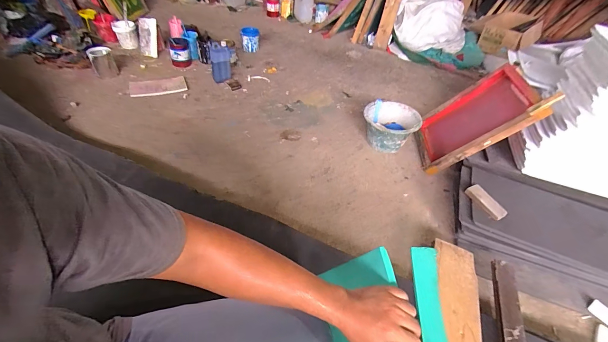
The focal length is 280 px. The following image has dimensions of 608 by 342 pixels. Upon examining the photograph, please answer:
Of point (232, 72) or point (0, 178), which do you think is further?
point (232, 72)

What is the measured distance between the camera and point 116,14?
1.651m

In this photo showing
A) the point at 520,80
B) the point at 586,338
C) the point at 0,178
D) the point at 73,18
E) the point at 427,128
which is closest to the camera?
the point at 0,178

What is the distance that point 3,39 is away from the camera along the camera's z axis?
1.373 metres

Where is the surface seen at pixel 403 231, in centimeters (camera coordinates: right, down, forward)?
(34.4, 20.9, 97.6)

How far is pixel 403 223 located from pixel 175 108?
3.722ft

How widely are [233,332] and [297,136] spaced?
942 mm

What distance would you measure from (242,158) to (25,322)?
959 mm

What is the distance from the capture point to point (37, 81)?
1.293 meters

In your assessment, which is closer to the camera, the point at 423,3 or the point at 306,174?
the point at 306,174

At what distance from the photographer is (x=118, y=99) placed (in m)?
1.283

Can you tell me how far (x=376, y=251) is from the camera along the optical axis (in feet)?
1.674

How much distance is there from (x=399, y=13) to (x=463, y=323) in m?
1.732

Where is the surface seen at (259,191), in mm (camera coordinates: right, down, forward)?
(-170, 78, 1072)

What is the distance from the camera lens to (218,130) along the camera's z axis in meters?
1.282

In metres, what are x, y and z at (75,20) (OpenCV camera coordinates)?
(-1.288, -0.849, 1.592)

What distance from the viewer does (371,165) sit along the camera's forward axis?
1229 millimetres

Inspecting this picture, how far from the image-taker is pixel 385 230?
3.227 ft

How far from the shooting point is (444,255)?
84.3 centimetres

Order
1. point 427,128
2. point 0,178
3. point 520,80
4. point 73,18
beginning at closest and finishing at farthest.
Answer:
point 0,178 → point 520,80 → point 427,128 → point 73,18

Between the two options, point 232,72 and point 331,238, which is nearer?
point 331,238

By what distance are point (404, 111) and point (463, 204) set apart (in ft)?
1.654

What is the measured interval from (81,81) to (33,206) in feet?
4.724
